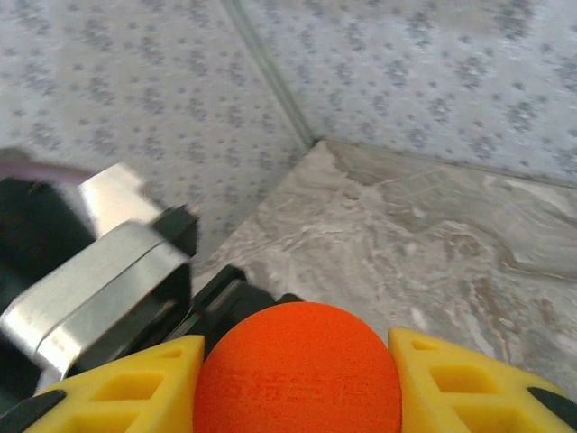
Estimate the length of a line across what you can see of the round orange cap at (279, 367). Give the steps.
Physical span ≈ 4.3 cm
Opposite edges: (203, 367), (395, 367)
Span in the image = 395 − 203 = 192 px
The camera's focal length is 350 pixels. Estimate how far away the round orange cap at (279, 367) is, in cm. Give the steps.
Depth = focal length × physical span / span in the image = 350 × 4.3 / 192 = 7.8 cm
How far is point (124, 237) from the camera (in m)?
0.098
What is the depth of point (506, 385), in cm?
6.3
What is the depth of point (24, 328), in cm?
8.0
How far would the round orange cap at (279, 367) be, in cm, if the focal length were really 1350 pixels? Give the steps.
Depth = focal length × physical span / span in the image = 1350 × 4.3 / 192 = 30.2 cm
